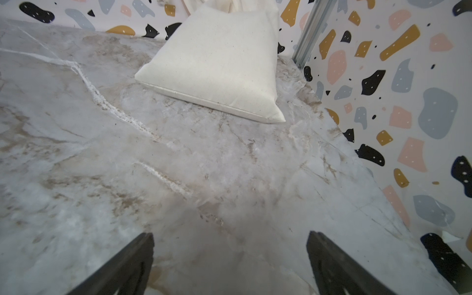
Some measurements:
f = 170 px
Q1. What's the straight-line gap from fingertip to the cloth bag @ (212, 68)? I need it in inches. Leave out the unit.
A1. 6.8

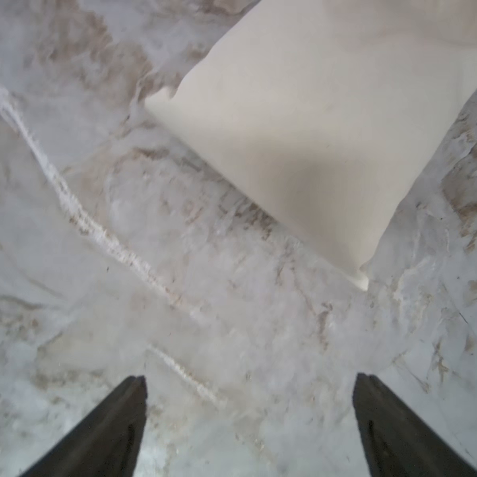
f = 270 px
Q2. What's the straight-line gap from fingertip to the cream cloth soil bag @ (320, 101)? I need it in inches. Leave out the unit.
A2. 5.1

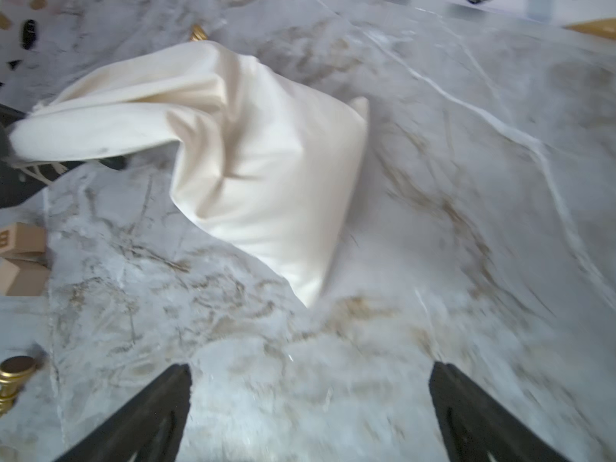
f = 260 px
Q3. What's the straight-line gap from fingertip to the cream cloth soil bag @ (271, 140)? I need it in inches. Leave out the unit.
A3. 5.7

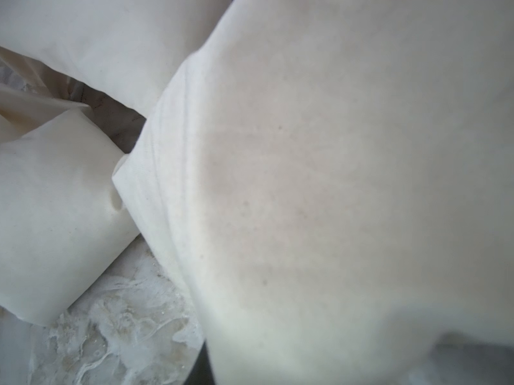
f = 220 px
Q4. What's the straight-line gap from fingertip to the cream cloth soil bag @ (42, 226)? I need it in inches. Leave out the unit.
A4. 6.7

